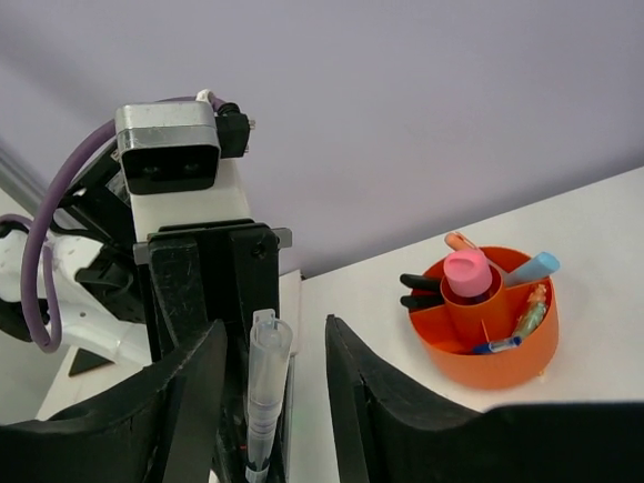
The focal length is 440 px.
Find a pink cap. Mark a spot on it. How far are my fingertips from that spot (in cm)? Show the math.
Where the fingertips would meet: at (275, 326), depth ≈ 14.9 cm
Pink cap: at (468, 271), depth ≈ 42.7 cm
Ahead = object depth - fingertip depth = 42.7 - 14.9 = 27.8 cm
Right of the fingertips ≈ 17.8 cm
Down from the fingertips ≈ -1.8 cm
Total distance = √(ahead² + right² + down²) = √(27.8² + 17.8² + (-1.8)²) = 33.1 cm
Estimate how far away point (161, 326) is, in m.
0.214
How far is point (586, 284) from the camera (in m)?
0.518
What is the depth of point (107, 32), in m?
0.538
